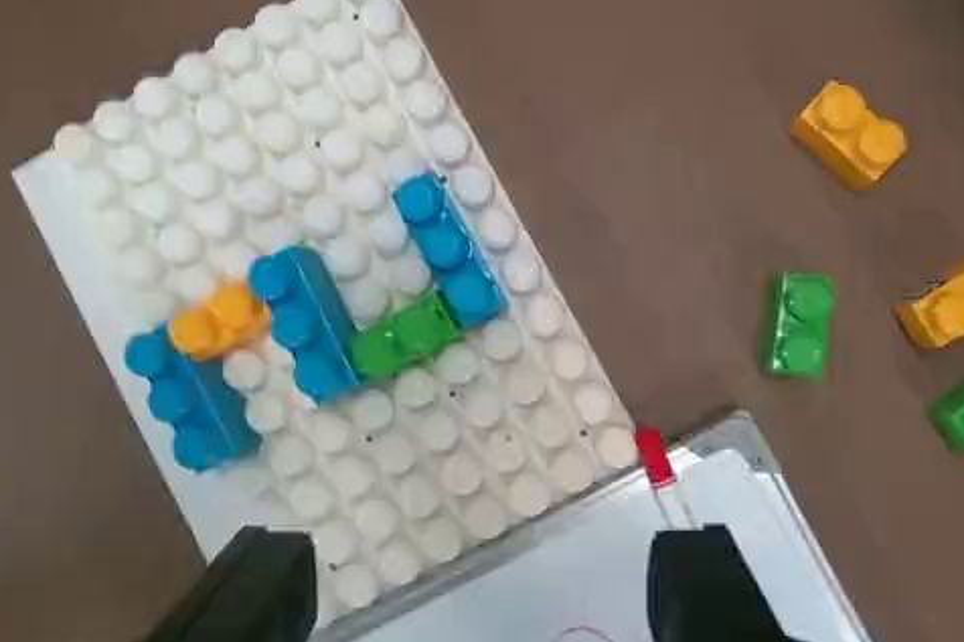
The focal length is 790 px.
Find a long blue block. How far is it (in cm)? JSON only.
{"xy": [438, 227], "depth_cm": 46.0}
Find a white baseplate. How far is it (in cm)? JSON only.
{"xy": [276, 140], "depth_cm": 51.0}
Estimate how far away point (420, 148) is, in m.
0.509
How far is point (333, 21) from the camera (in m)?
0.512
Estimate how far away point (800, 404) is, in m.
0.519
